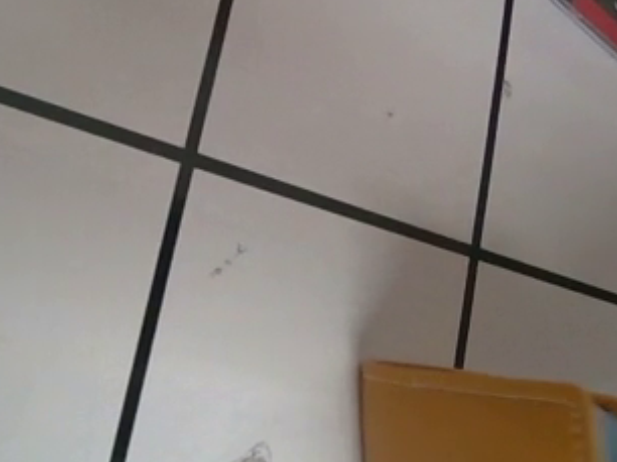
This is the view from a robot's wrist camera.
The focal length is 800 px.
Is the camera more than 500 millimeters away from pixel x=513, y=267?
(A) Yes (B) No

(B)

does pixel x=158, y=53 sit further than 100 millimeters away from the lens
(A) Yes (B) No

(A)

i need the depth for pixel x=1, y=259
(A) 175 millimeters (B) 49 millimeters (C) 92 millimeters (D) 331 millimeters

(A)

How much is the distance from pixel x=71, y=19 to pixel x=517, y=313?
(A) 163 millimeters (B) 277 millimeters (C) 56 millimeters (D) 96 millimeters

(A)

